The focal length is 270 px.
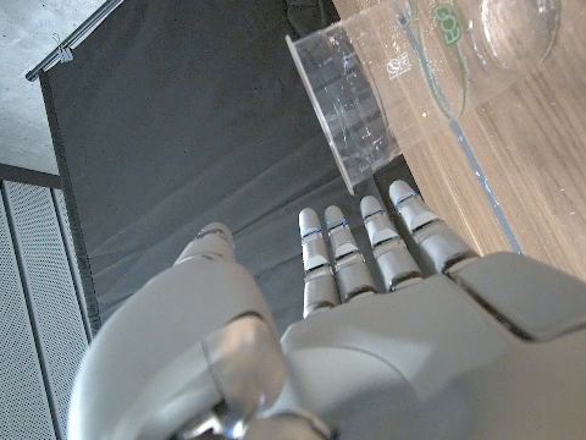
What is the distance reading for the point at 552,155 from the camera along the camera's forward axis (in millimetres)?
157

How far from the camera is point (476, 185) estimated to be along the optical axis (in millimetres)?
272

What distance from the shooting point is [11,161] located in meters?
1.429

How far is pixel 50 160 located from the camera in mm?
1493

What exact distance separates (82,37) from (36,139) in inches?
27.30

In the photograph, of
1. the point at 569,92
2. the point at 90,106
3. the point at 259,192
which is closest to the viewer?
the point at 569,92

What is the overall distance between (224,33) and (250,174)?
1.176 feet

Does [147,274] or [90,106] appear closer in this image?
[147,274]

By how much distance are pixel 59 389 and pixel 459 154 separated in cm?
163.6

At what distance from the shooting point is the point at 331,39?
0.486 feet

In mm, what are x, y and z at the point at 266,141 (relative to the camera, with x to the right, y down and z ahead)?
(-58, -167, 642)

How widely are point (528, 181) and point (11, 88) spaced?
158.5 centimetres

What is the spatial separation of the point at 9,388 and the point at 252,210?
123.7 centimetres

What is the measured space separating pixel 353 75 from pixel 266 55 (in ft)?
1.995

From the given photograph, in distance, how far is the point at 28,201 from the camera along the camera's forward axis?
1.446m

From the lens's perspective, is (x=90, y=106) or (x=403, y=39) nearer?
(x=403, y=39)

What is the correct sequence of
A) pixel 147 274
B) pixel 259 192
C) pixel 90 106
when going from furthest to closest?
pixel 90 106
pixel 147 274
pixel 259 192

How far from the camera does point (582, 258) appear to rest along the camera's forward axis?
0.164m

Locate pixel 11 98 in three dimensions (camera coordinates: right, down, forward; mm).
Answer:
(-1068, -425, 1147)

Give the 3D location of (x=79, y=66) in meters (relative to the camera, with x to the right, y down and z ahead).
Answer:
(-0.651, -0.433, 0.909)

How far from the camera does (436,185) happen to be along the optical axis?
40.4 cm

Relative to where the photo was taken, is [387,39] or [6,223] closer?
[387,39]

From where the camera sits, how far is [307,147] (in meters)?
0.607
